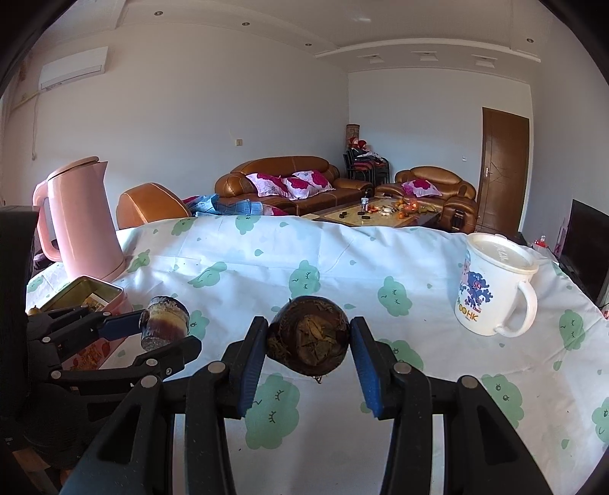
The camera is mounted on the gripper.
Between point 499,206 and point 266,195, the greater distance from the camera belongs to point 499,206.
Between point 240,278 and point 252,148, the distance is 2.95 meters.
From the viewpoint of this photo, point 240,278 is 0.32 meters away.
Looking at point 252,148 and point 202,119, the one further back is point 252,148.
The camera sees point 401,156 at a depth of 3.66 meters.
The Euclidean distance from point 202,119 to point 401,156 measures 3.29 meters.
